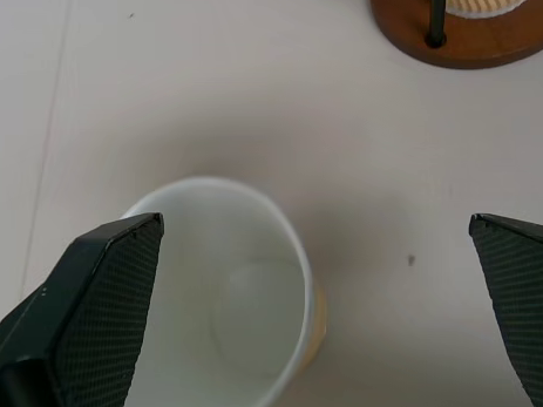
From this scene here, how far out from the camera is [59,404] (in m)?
0.060

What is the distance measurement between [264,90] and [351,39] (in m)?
0.052

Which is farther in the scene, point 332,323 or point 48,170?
point 48,170

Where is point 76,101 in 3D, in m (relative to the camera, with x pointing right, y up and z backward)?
(-0.120, 0.063, -0.281)

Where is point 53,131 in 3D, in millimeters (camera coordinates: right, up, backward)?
(-133, 44, -279)

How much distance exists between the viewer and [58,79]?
0.289 metres

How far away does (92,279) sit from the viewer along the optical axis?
68mm

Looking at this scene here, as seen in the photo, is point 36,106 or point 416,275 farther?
point 36,106

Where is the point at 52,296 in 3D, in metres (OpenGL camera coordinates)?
(-0.031, -0.013, -0.065)

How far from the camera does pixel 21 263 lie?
26.2cm

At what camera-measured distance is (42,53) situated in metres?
0.300

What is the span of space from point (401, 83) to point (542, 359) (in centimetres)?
17.1

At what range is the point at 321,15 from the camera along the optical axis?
247mm

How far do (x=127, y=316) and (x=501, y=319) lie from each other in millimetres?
73

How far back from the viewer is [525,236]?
8.4 centimetres

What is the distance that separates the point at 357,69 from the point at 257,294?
123 mm

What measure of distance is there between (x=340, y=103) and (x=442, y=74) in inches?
1.99

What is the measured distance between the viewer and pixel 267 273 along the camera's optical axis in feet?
0.672

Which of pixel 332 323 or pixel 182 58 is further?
pixel 182 58

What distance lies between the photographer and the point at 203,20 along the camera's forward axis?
26.9 centimetres

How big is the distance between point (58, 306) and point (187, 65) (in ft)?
0.733
